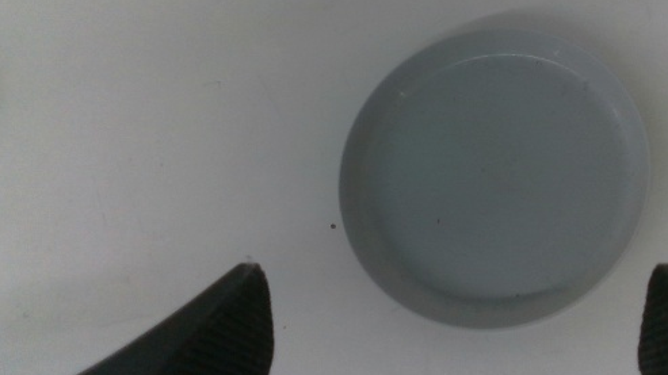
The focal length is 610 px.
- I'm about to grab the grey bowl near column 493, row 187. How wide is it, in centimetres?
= 18.6
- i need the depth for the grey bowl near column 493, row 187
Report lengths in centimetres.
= 37.7
